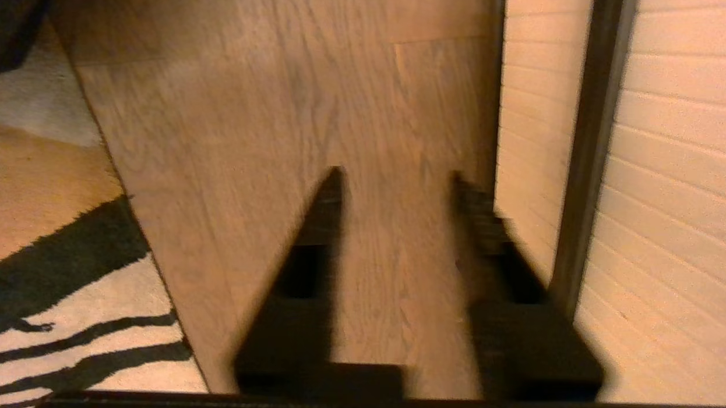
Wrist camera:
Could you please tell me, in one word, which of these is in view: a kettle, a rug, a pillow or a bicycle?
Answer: Rug
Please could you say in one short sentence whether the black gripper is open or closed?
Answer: The gripper is open, with a gap between its fingers.
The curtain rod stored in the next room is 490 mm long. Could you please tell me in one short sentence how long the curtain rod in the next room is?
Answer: The curtain rod is 490 mm long.
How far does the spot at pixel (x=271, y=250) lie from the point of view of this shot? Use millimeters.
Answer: 535 millimetres
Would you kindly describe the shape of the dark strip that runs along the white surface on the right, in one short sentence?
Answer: It is long, narrow and straight.
